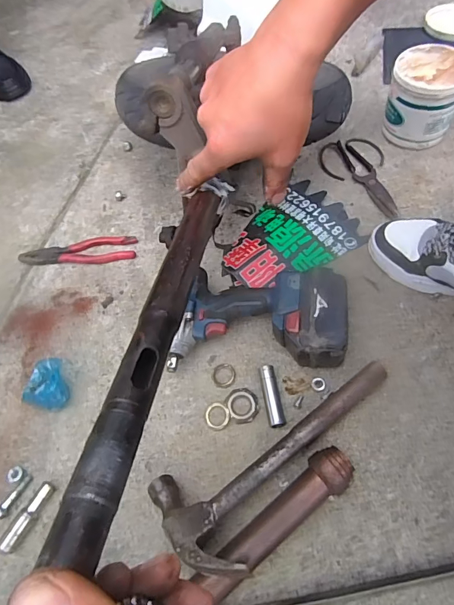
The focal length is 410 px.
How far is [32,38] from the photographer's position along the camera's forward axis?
101.3 cm

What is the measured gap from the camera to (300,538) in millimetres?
476

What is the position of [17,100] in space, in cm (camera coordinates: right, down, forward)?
(-45.9, -44.4, 90.1)

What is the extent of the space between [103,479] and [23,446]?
44.2cm

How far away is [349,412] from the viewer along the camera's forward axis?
51.9 centimetres

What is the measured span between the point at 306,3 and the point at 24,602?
1.192 ft

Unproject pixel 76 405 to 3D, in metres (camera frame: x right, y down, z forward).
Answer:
(-0.206, 0.141, 0.577)

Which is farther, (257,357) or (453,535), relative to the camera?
(257,357)

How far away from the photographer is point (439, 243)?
21.58 inches

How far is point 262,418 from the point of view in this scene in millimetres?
541

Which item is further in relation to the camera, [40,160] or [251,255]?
[40,160]

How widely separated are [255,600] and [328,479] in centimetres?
14.6

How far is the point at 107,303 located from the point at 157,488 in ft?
0.94

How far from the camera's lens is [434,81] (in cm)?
69.3

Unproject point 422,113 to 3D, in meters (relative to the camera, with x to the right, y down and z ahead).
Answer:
(0.321, -0.309, 0.658)

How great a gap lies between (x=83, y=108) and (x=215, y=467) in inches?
30.00

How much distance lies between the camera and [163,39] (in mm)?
954

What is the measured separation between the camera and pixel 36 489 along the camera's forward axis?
531mm

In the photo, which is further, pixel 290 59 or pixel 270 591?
pixel 270 591

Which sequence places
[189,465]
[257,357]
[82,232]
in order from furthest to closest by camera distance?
[82,232], [257,357], [189,465]

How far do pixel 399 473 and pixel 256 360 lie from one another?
220mm

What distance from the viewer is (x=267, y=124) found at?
0.31 meters

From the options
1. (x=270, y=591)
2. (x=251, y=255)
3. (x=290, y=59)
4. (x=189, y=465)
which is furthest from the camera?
(x=251, y=255)
